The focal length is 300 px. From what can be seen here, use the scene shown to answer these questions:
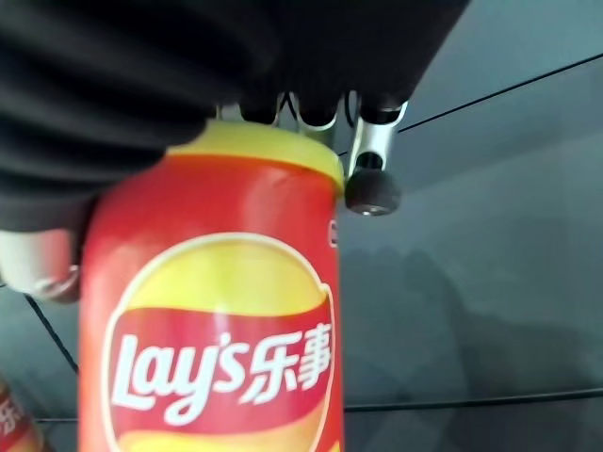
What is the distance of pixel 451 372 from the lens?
225 millimetres

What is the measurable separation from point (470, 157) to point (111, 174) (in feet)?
0.592

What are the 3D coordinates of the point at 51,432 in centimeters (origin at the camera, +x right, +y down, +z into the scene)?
(-31.2, 25.5, 39.2)

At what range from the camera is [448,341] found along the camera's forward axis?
0.710ft

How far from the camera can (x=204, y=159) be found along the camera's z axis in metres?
0.062

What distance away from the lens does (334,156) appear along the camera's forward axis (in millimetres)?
79

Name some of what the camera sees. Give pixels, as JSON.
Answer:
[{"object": "red can", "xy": [217, 319]}]

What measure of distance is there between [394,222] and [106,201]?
0.170 metres

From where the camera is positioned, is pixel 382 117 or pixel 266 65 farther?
pixel 382 117

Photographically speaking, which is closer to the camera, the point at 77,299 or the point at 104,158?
the point at 104,158

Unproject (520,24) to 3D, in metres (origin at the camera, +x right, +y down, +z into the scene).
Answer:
(0.111, -0.103, 0.140)

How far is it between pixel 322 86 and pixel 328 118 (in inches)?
2.26

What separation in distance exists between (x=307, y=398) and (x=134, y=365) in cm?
3.8

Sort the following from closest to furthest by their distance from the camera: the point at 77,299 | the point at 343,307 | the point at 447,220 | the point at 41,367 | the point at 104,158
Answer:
1. the point at 104,158
2. the point at 77,299
3. the point at 447,220
4. the point at 343,307
5. the point at 41,367

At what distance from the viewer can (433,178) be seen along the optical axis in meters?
0.178

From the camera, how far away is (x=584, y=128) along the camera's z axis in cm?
14.9

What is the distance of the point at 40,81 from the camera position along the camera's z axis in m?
0.038

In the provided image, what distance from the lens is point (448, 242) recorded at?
190 mm
